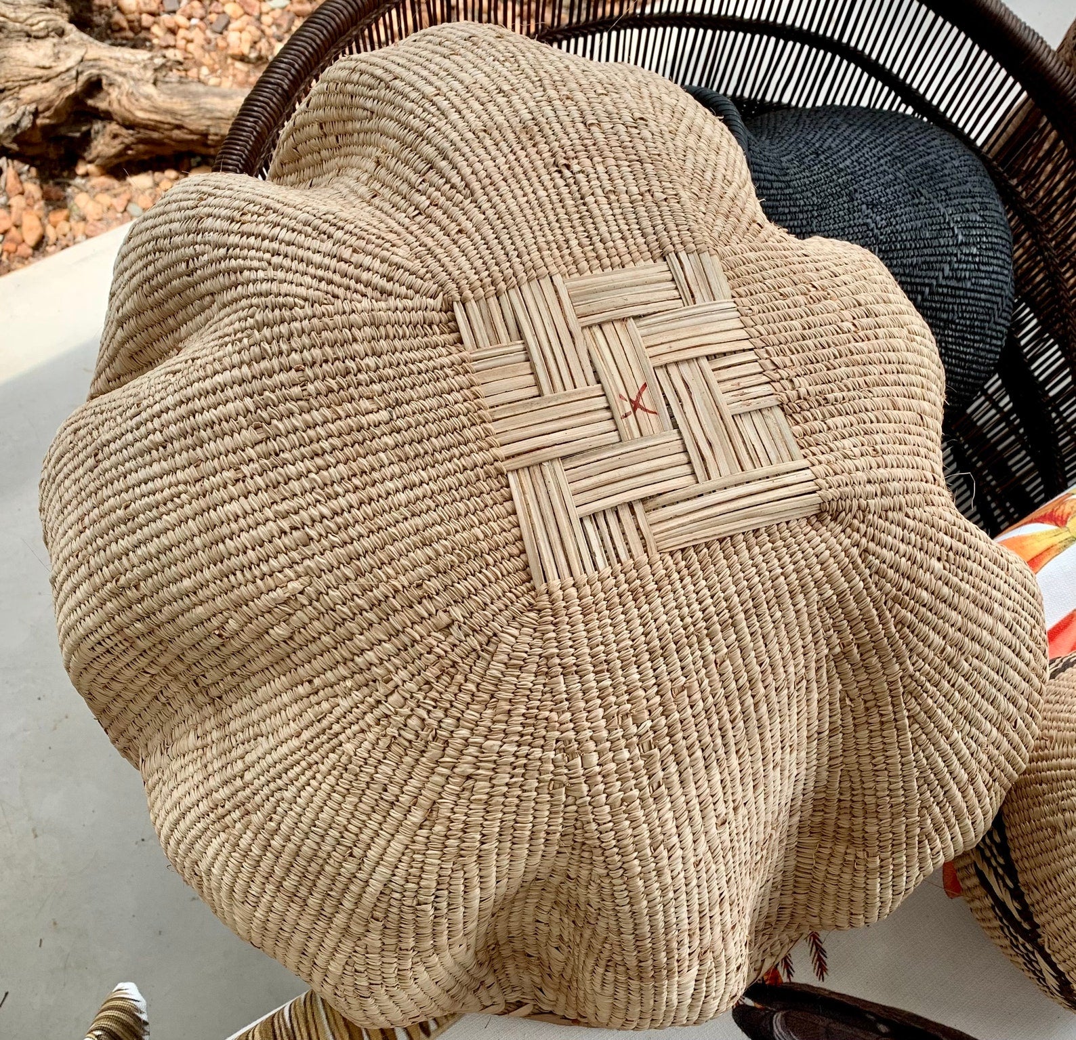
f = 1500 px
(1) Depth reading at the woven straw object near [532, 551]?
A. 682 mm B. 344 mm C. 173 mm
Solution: A
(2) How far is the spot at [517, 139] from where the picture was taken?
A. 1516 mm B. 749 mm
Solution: B
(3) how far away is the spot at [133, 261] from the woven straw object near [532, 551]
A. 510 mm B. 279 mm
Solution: B
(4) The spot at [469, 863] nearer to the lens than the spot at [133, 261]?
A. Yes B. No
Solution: A
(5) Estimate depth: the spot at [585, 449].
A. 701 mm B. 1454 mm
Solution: A
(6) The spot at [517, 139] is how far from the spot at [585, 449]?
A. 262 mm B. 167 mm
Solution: B
